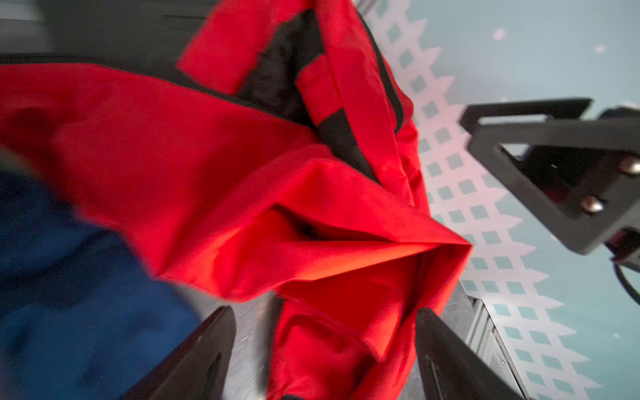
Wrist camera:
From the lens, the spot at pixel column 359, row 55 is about 24.6 centimeters away.
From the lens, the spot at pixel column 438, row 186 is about 54.9 centimeters away.
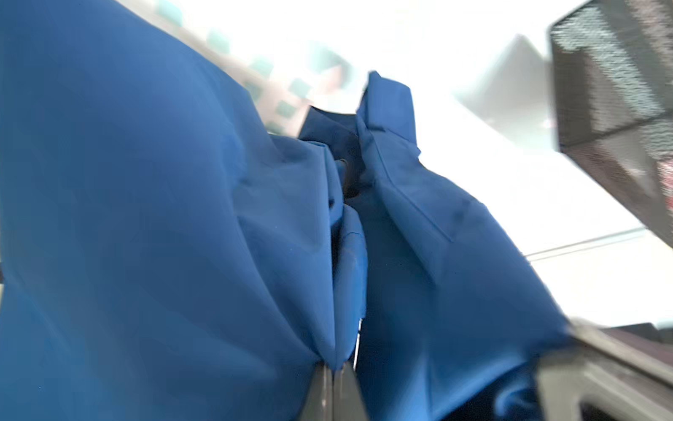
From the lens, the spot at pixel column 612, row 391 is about 8.9 centimeters away.
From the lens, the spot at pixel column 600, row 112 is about 25.1 centimeters away.
